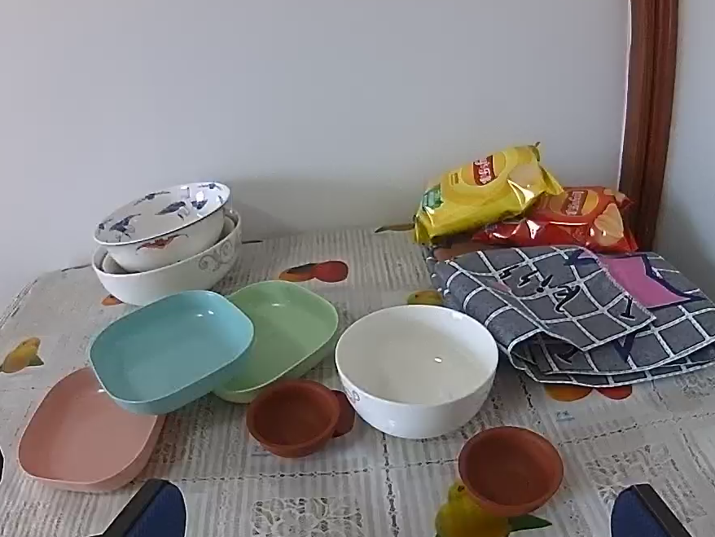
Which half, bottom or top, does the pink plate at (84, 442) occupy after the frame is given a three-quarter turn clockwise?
bottom
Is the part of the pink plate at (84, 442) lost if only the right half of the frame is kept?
yes
